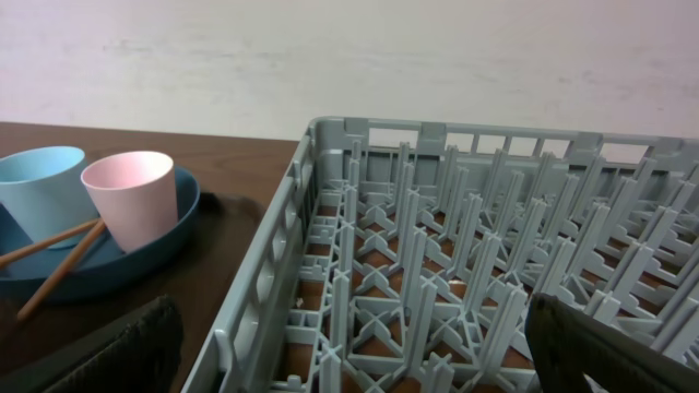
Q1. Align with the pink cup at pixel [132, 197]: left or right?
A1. left

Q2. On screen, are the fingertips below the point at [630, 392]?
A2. no

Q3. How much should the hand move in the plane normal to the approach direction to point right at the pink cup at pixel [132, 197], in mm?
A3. left 180, then down 53

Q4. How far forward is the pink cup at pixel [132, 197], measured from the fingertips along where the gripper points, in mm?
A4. 195

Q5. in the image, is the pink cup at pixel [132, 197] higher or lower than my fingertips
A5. higher

